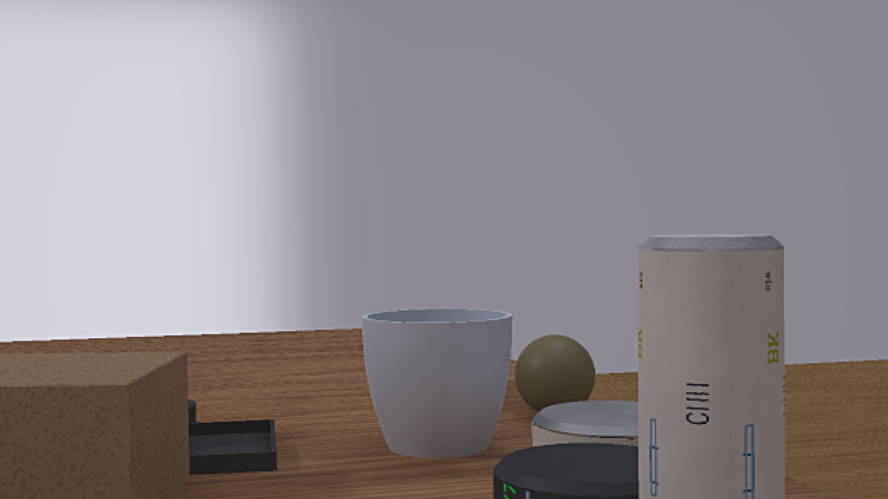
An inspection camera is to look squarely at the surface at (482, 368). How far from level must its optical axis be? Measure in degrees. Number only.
7
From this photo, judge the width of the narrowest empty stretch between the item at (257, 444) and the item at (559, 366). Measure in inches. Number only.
6.7
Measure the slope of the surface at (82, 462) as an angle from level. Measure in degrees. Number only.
90
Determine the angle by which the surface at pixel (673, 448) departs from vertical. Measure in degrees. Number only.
0
